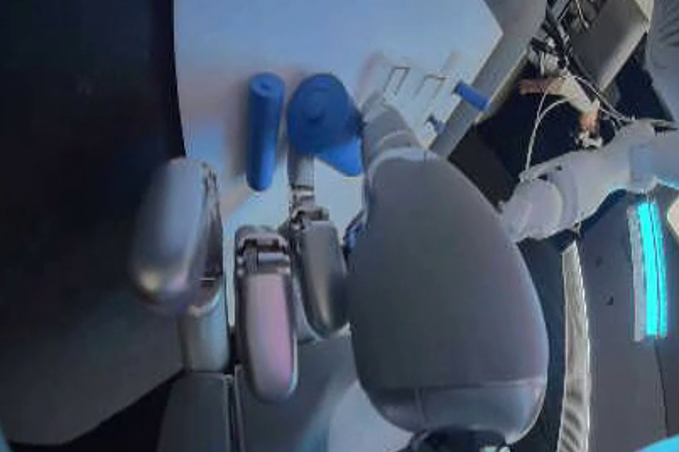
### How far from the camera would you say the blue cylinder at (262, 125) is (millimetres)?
Somewhere near 85 millimetres.

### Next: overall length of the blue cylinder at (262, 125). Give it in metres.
I'd put the blue cylinder at (262, 125) at 0.05 metres.

